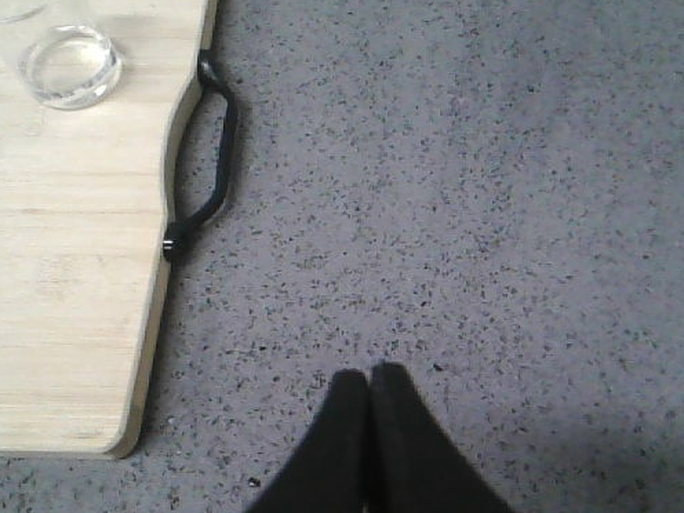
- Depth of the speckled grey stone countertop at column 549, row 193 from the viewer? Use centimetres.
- 30.6 cm
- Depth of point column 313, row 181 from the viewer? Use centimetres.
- 31.8 cm
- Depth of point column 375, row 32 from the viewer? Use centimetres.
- 35.6 cm
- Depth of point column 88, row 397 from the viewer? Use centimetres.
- 26.2 cm
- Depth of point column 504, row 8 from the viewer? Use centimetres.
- 35.6 cm
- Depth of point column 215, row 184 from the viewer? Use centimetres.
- 31.0 cm
